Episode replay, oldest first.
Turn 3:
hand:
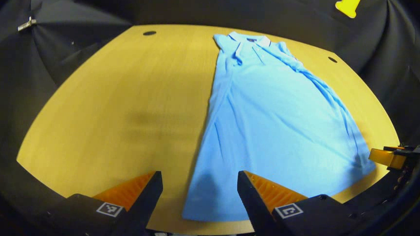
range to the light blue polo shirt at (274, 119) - 0.26 m
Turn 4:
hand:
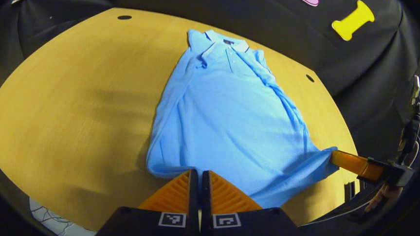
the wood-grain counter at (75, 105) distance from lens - 0.18 m
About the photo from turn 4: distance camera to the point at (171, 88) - 0.27 m
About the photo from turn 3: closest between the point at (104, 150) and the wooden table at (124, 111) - the point at (104, 150)
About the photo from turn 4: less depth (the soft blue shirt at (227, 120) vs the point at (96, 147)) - the point at (96, 147)
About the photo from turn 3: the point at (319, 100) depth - 0.31 m
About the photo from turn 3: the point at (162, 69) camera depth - 0.34 m
